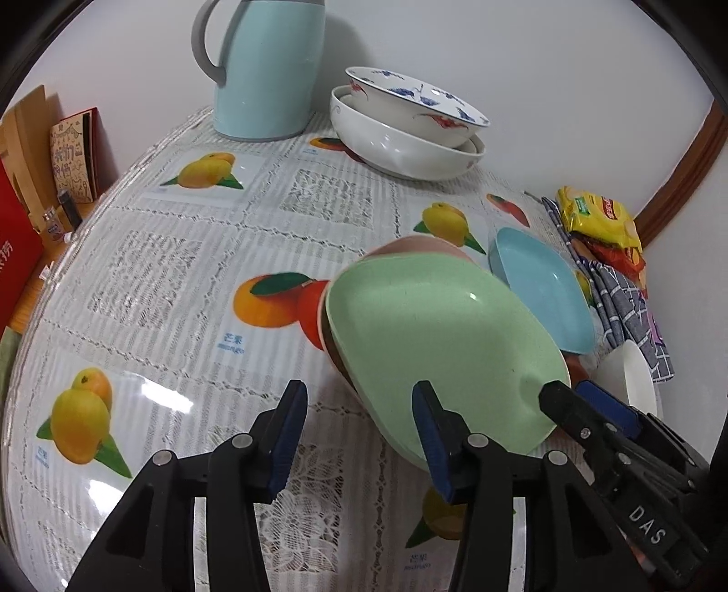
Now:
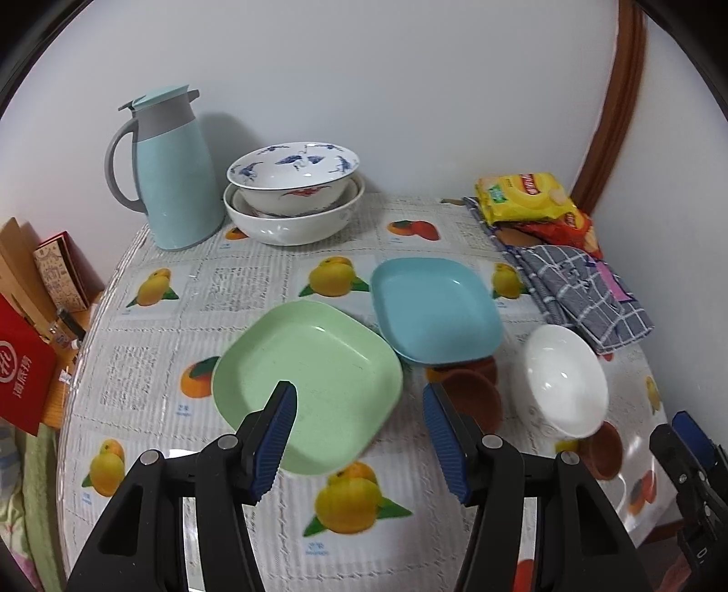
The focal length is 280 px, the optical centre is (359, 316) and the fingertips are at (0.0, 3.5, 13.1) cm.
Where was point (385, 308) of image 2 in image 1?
[506, 277]
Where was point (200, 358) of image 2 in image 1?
[270, 270]
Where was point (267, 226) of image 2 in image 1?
[393, 138]
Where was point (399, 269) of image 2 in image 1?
[516, 241]
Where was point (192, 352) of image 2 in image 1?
[258, 259]
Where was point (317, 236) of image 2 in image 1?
[432, 175]
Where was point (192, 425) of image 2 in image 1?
[246, 369]
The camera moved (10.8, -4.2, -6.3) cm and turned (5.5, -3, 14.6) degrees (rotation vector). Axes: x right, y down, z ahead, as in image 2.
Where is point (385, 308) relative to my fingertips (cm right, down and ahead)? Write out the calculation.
Same point in image 1: (506, 277)
Lens distortion: too large to triangulate
Estimated depth ≈ 30.1 cm
Right of the camera = (x - centre x) · depth / focal length = (385 - 359) · 30.1 / 280 = 2.8 cm
Down from the camera = (y - centre y) · depth / focal length = (308 - 316) · 30.1 / 280 = -0.9 cm
From the fingertips = (right, down, depth) - fingertips = (2.8, -0.9, 30.1) - (0.0, 3.5, 13.1) = (2.8, -4.4, 17.0) cm
Between the fingers? no
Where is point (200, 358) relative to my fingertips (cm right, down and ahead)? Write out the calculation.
Same point in image 1: (270, 270)
Lens distortion: too large to triangulate
Estimated depth ≈ 25.2 cm
Right of the camera ≈ -16.3 cm
Down from the camera ≈ 4.3 cm
From the fingertips = (right, down, depth) - fingertips = (-16.3, 4.3, 25.2) - (0.0, 3.5, 13.1) = (-16.3, 0.8, 12.1) cm
Between the fingers? no
